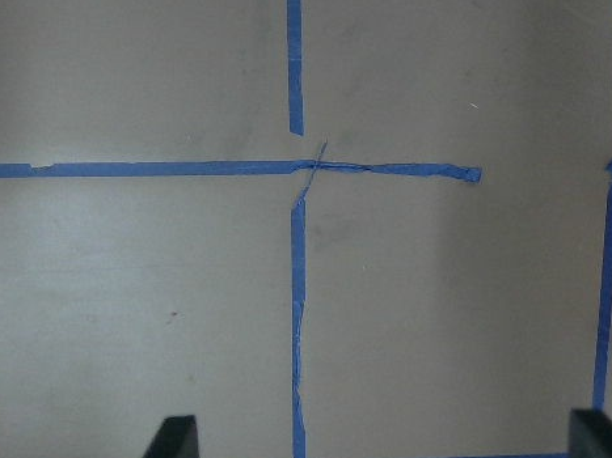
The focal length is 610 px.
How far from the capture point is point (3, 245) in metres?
0.456

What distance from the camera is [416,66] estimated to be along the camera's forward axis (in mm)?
427

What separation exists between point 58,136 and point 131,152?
0.171 ft

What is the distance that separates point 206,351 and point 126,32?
0.793ft

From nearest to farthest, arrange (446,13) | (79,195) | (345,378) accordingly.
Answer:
(446,13) < (79,195) < (345,378)

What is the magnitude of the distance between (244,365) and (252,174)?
0.149 meters

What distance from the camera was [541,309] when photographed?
465mm

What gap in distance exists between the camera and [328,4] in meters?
0.419

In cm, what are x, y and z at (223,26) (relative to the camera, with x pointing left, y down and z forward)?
(5.8, -14.2, 42.3)

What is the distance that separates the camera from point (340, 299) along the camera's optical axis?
464 millimetres

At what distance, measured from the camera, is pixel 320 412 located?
1.586ft

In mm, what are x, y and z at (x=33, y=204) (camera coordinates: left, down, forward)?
(197, -18, 450)

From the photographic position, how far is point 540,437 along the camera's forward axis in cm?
48.7

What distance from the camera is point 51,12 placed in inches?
16.59

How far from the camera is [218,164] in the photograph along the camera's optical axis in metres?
0.443

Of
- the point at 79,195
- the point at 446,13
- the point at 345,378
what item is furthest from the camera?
the point at 345,378

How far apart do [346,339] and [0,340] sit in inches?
10.26

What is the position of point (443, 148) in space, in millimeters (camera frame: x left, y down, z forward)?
(-101, -59, 439)

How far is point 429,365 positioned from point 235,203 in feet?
0.644

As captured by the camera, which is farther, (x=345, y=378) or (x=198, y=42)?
(x=345, y=378)

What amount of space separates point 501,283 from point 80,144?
0.328 metres

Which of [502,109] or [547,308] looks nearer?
[502,109]
